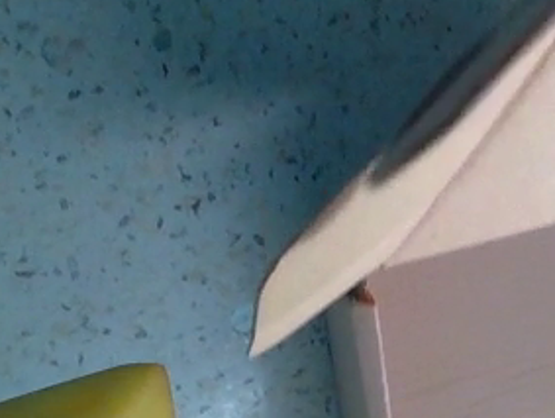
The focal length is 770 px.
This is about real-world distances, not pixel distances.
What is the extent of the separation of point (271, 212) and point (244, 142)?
20 mm

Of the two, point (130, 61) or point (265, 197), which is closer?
point (130, 61)

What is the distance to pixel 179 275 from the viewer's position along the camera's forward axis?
18.7 centimetres

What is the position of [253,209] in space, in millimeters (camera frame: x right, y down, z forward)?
(-5, 0, 190)

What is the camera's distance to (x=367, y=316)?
15.9cm

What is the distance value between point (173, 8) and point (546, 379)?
0.508 ft

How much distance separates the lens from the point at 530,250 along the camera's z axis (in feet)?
0.710

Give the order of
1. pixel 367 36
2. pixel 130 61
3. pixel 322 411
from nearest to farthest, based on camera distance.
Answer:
pixel 130 61, pixel 367 36, pixel 322 411

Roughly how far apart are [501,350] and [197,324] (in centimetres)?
9.1

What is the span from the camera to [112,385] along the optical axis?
3.44 inches

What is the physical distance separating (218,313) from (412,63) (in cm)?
8.1

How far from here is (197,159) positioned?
0.182 meters

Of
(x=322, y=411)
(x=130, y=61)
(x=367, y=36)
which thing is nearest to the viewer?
(x=130, y=61)

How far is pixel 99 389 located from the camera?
0.087m

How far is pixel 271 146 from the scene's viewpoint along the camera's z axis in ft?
0.617

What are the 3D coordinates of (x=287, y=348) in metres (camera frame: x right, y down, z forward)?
(0.003, 0.036, 0.203)

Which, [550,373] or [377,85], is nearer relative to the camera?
[377,85]

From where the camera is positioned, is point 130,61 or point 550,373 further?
point 550,373

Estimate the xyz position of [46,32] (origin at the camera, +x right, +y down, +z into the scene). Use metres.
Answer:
(-0.048, -0.037, 0.163)

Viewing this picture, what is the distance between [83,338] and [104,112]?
0.169ft

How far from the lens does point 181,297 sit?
0.618 feet

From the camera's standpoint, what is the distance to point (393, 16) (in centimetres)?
19.3

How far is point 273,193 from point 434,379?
7.4cm
